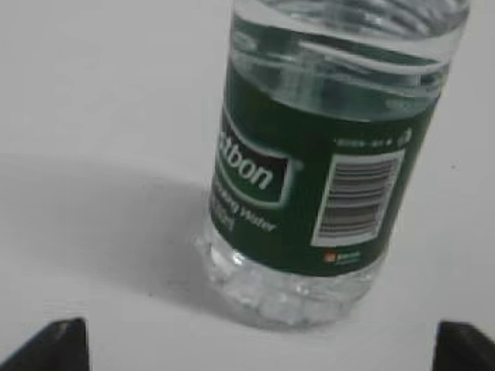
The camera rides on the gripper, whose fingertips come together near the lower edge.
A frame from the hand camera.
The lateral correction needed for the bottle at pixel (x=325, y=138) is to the right.
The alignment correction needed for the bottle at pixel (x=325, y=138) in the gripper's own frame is 1.7 cm right and 2.3 cm up.
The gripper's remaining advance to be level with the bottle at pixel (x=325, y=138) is 6.3 cm.
